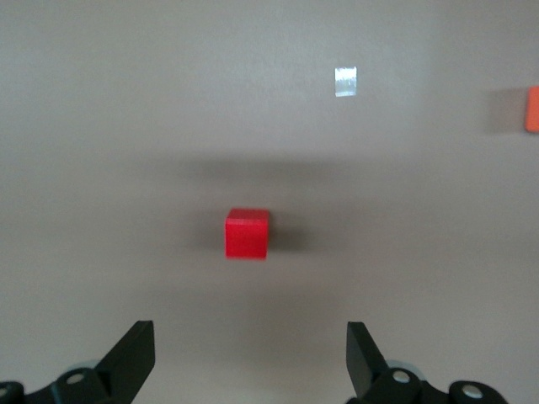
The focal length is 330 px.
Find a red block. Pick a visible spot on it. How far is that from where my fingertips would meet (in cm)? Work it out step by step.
Where the fingertips would meet: pixel (251, 328), depth: about 16.4 cm
Red block: pixel (248, 233), depth: about 36.4 cm
Forward = object depth - fingertip depth = 36.4 - 16.4 = 20.0 cm
Right of the fingertips: about -1.6 cm
Down from the fingertips: about -3.1 cm
Straight-line distance = sqrt(forward^2 + right^2 + down^2) = sqrt(20.0^2 + (-1.6)^2 + (-3.1)^2) = 20.3 cm
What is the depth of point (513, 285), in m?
0.421
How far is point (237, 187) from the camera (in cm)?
40.1
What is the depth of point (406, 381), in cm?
10.1
